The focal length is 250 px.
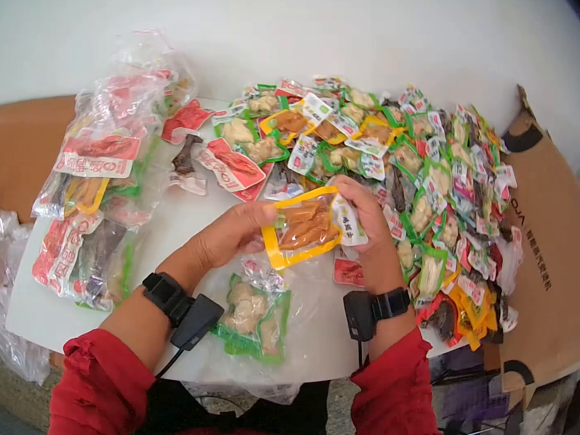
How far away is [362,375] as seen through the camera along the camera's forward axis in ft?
0.936

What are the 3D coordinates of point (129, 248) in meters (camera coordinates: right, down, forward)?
(-0.205, 0.039, 0.274)

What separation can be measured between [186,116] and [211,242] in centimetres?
33.9

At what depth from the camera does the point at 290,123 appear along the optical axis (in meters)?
0.481

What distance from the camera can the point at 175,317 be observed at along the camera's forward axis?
24.4 cm

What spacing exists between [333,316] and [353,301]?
5.3cm

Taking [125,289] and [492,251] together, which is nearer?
[125,289]

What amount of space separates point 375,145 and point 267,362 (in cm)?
42.8

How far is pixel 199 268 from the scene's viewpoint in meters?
0.281

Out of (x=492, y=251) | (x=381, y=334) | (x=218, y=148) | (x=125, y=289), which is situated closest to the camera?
(x=125, y=289)

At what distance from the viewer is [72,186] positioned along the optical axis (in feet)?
0.796

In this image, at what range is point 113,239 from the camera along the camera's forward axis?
10.28 inches

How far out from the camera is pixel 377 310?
1.033ft

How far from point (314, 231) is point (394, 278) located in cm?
13.5

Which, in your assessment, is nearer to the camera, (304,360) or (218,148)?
(304,360)

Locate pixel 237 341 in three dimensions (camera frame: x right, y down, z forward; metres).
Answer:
(-0.060, 0.149, 0.273)

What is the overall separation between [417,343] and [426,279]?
0.529 ft

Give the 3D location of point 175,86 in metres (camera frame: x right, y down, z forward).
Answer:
(-0.233, -0.285, 0.442)

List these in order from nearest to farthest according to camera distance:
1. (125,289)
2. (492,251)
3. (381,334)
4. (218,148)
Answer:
(125,289) < (381,334) < (218,148) < (492,251)

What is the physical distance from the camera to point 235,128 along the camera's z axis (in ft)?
1.597

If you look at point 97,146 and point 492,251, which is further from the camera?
point 492,251

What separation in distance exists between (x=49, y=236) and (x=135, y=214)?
0.449 feet

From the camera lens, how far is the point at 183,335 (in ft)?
0.787
